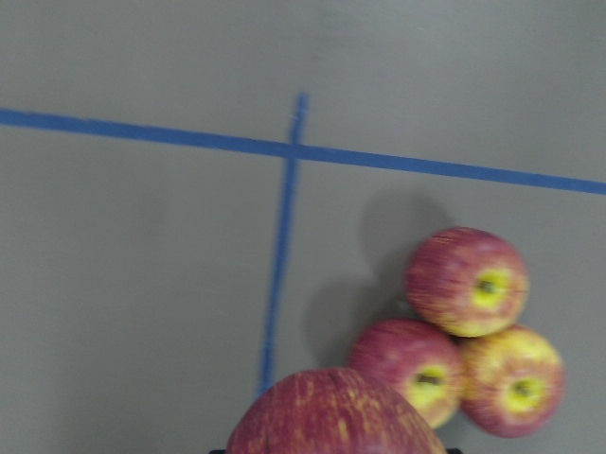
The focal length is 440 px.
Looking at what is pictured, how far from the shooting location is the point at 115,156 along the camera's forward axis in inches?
10.82

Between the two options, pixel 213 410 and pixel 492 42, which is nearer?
pixel 213 410

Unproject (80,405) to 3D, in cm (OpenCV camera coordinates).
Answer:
(-14.2, 11.3, 27.9)

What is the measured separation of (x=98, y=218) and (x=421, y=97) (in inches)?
9.17

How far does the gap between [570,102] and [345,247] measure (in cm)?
21.2

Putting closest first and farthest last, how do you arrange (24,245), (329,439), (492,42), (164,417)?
(329,439), (24,245), (164,417), (492,42)

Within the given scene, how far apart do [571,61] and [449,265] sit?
0.21 m

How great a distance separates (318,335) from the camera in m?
0.31

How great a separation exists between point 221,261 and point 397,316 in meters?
0.13

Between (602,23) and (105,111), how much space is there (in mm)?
376

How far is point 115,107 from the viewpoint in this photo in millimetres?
273

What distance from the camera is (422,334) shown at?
0.27 meters

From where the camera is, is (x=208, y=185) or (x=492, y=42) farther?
(x=492, y=42)

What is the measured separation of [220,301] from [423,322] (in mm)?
135

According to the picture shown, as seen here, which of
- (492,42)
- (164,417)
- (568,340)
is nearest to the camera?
(164,417)

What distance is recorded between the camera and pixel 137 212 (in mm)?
280

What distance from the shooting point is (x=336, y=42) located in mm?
299

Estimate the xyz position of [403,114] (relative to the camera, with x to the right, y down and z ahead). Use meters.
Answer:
(0.072, -0.081, 0.312)

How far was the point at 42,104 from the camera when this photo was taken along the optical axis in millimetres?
265

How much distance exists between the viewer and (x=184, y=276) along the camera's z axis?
0.29 meters

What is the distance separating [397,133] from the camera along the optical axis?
12.27 inches

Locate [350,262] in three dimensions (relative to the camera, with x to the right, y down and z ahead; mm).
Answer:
(34, 24, 311)
